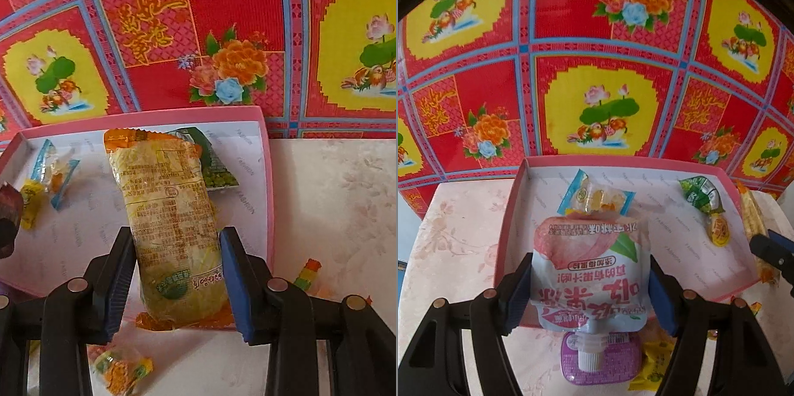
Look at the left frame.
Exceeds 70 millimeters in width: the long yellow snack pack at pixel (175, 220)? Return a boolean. false
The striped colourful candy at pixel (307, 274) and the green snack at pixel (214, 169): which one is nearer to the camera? the striped colourful candy
